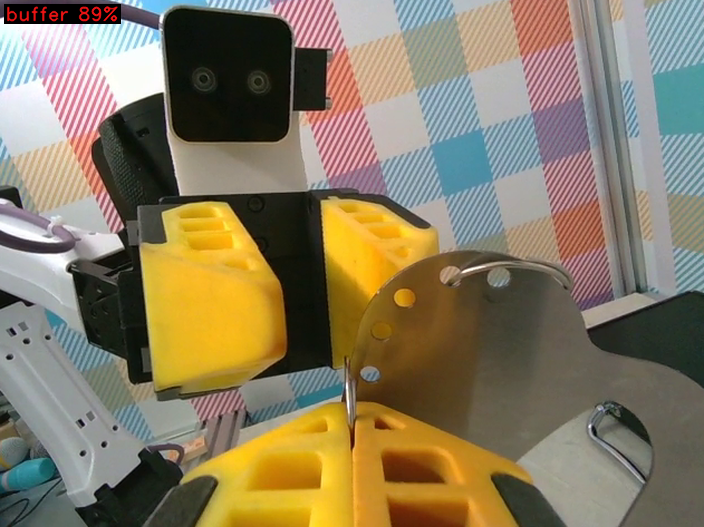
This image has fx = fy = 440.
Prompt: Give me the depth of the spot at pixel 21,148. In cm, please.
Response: roughly 64.4 centimeters

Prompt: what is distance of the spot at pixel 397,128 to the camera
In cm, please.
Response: roughly 69.3 centimeters

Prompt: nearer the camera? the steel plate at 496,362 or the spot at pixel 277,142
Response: the steel plate at 496,362

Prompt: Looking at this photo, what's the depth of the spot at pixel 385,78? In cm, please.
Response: roughly 67.3 centimeters

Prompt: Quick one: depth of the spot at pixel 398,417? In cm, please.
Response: roughly 8.1 centimeters

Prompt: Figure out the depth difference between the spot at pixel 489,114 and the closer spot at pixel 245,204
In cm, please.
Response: roughly 55.0 centimeters

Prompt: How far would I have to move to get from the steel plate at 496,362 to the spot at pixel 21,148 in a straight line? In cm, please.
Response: roughly 78.2 centimeters

